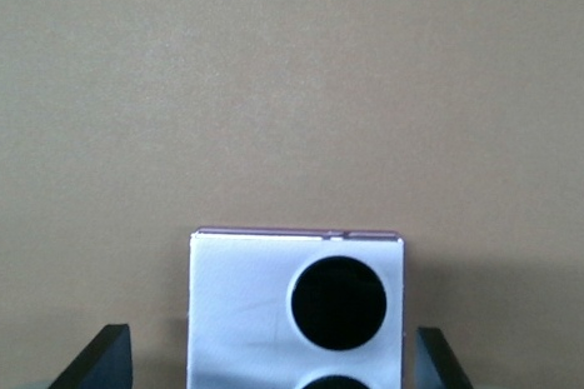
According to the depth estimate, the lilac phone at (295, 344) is 6.0 inches from the camera.
